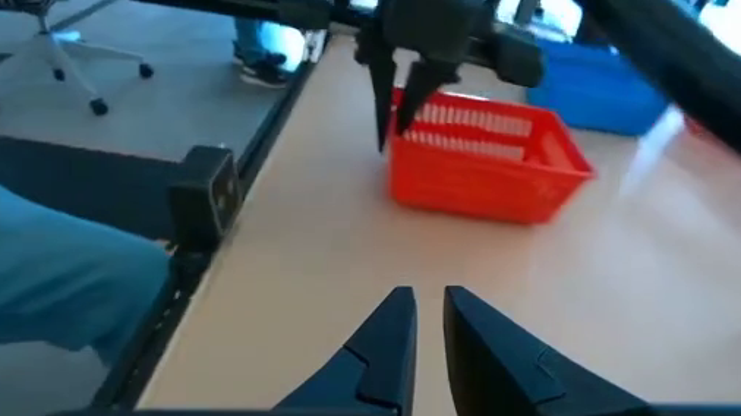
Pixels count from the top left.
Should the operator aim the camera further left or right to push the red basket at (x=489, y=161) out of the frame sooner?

Left.

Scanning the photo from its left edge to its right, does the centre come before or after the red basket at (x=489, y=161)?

Before.

